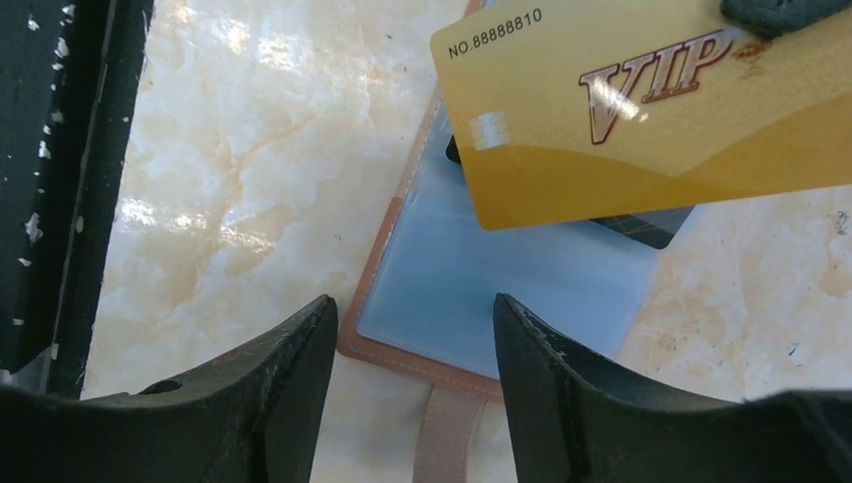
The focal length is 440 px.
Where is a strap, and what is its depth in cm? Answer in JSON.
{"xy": [453, 410], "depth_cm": 16.6}
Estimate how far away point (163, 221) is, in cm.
13.9
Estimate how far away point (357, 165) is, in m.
0.144
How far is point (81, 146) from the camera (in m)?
0.131
